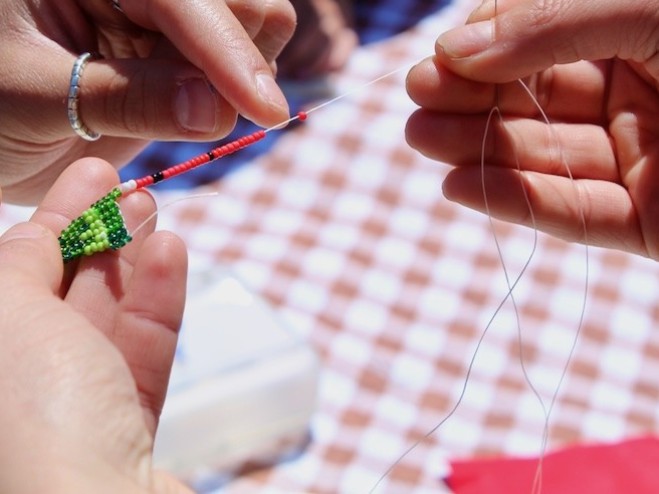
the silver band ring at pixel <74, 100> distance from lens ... 32 cm
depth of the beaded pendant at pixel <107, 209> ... 31 cm
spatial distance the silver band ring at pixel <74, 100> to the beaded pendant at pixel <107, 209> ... 3 cm
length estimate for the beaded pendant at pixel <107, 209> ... 6 cm
